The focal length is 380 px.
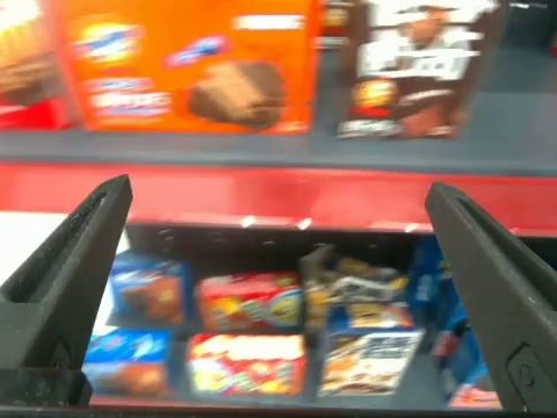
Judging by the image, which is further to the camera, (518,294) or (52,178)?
(52,178)

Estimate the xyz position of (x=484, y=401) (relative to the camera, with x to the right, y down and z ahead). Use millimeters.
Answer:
(282, 264, 542)

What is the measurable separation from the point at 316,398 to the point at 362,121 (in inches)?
16.22

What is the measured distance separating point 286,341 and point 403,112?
344 mm

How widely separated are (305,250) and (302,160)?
12.97 inches

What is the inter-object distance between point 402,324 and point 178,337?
0.331 m

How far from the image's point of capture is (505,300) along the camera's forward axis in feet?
0.307

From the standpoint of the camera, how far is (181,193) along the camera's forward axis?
0.272 metres

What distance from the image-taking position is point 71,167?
0.261 metres

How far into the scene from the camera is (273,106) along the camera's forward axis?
29.4cm

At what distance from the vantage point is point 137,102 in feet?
0.950

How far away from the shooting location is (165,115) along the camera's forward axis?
0.974ft

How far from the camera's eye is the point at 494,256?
9.9cm

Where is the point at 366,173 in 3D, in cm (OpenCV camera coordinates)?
(6.1, -2.5, 27.4)

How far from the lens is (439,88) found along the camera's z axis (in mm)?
284

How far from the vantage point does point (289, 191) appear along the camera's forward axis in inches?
10.76

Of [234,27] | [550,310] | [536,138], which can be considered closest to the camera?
[550,310]

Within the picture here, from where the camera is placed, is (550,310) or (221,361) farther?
(221,361)

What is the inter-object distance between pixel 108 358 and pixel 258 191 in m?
0.361

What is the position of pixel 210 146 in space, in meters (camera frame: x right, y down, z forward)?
(-0.052, -0.047, 0.291)

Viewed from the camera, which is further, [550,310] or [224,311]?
[224,311]

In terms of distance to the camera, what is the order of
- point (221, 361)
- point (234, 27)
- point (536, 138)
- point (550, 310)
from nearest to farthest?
point (550, 310) < point (234, 27) < point (536, 138) < point (221, 361)

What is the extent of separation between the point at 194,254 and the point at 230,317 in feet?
0.376
